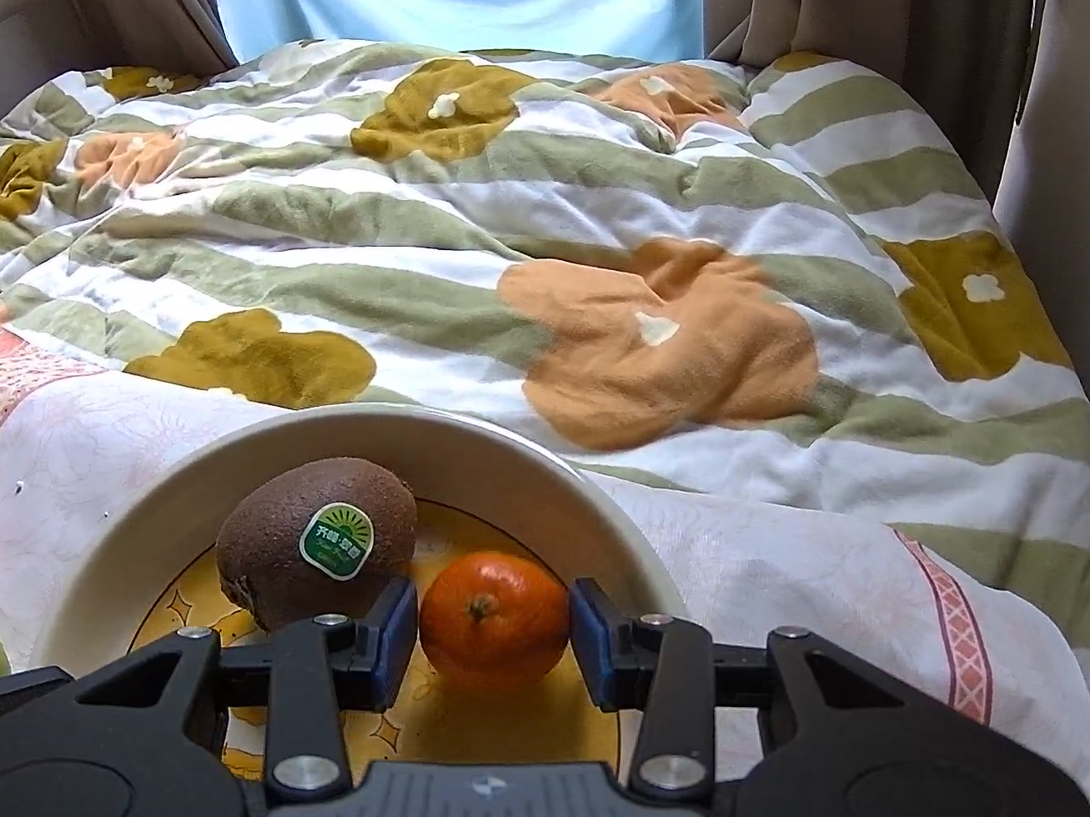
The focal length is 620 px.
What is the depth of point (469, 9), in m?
1.094
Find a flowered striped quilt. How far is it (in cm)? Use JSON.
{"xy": [478, 249], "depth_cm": 60.9}
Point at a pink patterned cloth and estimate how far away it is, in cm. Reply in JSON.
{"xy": [19, 466], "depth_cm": 25.2}
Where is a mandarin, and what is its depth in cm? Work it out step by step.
Position in the image: (495, 619)
Edge pixels: (494, 550), (494, 691)
Size in the image = 691 - 550 = 141 px
Physical size ~ 3.2 cm
Distance from the camera = focal length * physical size / size in the image = 620 * 3.2 / 141 = 14.1 cm
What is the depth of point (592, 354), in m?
0.488
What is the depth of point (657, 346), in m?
0.488
